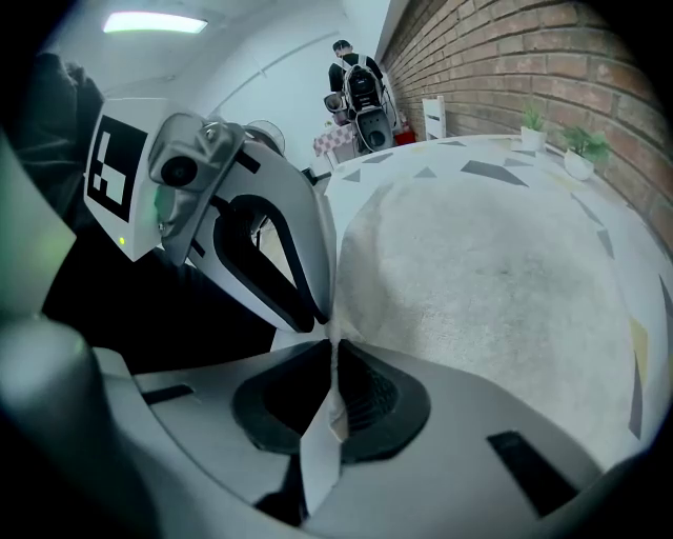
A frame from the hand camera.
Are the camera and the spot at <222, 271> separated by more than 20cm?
no
